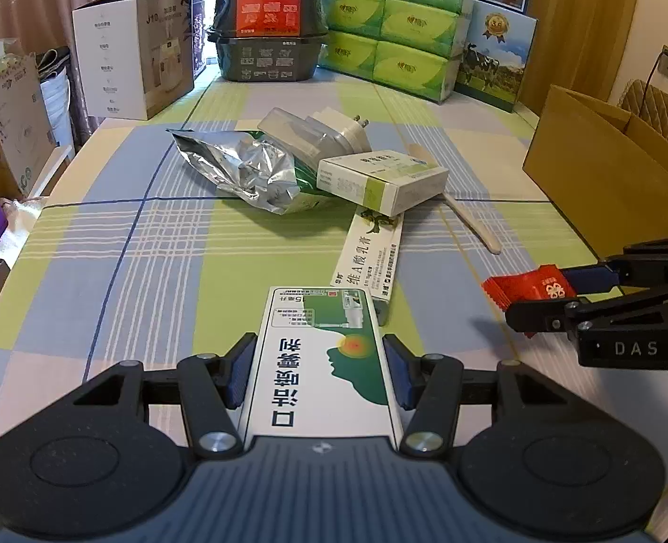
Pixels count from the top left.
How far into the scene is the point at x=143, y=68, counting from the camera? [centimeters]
Close to 36cm.

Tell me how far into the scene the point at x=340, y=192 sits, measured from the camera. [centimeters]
Its depth is about 27cm.

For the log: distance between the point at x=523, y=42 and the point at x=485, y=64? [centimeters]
~9cm

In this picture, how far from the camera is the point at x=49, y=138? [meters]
I'd estimate 0.91m.

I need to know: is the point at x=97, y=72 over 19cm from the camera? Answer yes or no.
yes

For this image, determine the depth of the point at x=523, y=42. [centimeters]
Roughly 47cm.

